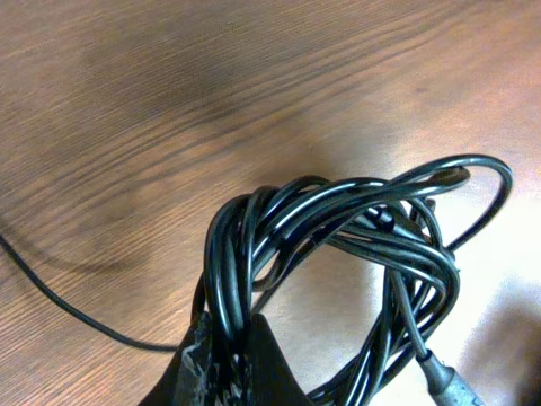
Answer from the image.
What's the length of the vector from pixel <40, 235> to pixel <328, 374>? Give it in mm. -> I get 203 millimeters.
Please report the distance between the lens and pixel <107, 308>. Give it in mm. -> Its depth is about 195 millimeters.
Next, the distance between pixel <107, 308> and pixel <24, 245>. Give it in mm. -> approx 55 millimeters
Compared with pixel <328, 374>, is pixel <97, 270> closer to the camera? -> Yes
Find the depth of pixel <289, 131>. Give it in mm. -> Pixel <289, 131> sits about 263 millimeters away.
